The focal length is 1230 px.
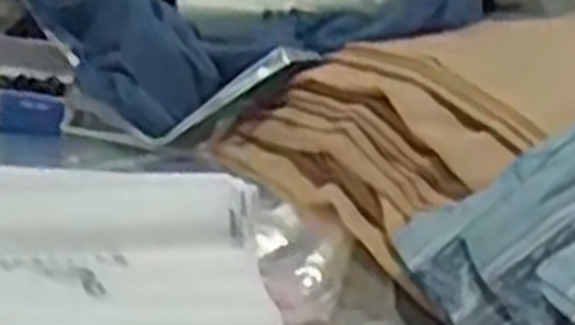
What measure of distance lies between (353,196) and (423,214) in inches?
2.55

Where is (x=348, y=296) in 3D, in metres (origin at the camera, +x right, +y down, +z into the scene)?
(0.038, 0.083, 0.763)

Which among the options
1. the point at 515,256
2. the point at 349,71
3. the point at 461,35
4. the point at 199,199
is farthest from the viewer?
the point at 461,35

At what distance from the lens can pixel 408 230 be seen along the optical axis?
0.776m

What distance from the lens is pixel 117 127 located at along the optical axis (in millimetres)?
961

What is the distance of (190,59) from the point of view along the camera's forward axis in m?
0.955

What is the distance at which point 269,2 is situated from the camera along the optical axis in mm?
1060

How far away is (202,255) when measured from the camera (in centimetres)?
77.9

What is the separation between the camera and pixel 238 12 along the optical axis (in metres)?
1.060

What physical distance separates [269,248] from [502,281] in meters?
0.166

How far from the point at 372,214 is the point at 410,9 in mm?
266

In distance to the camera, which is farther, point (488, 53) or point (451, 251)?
point (488, 53)

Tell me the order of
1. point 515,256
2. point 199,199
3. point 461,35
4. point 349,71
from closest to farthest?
point 515,256
point 199,199
point 349,71
point 461,35

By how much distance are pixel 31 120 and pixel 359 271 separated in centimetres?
28.9

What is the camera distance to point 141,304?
72.4cm

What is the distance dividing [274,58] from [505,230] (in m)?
0.261

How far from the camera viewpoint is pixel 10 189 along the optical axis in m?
0.847

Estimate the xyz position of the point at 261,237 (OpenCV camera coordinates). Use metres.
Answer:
(-0.017, 0.049, 0.811)

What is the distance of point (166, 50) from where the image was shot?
0.950 m

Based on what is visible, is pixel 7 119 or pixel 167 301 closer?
pixel 167 301

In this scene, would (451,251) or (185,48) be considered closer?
(451,251)

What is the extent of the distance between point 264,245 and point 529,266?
184 mm

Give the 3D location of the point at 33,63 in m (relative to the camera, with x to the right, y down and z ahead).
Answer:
(-0.202, -0.079, 0.984)
